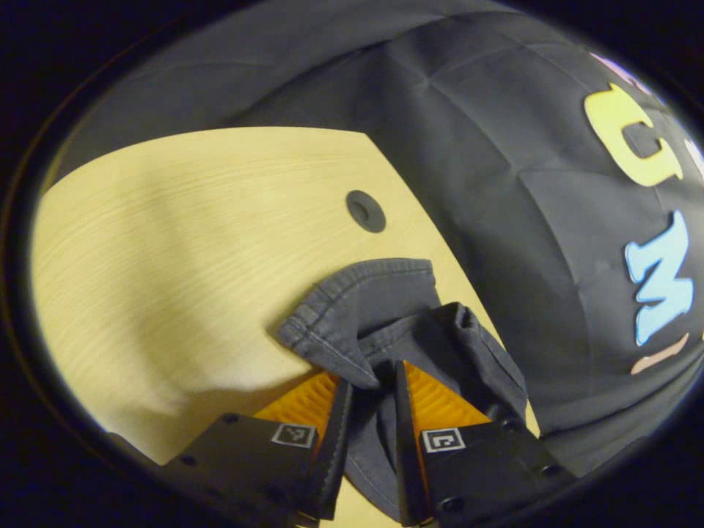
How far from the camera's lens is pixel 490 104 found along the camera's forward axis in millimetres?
386

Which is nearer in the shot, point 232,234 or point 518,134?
point 232,234

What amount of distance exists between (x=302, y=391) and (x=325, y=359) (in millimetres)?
27

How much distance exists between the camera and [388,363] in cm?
14.9

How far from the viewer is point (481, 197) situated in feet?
1.60

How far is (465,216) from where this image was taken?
52.5 centimetres

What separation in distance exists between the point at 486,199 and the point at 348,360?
0.54m

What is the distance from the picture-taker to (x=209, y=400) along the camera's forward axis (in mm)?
90

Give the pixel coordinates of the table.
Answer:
(169, 242)

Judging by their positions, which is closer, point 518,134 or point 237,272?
point 237,272

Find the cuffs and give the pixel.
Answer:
[380, 323]

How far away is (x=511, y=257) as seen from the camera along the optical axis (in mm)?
480

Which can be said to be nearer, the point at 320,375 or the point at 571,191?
the point at 320,375

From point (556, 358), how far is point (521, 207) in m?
0.54

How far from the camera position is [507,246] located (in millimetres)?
479

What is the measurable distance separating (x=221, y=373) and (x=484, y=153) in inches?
25.44

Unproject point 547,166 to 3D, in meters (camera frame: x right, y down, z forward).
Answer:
(0.445, -0.268, 0.359)

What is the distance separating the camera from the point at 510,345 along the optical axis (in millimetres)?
547

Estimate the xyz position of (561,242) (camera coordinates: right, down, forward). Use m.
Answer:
(0.491, -0.063, 0.389)
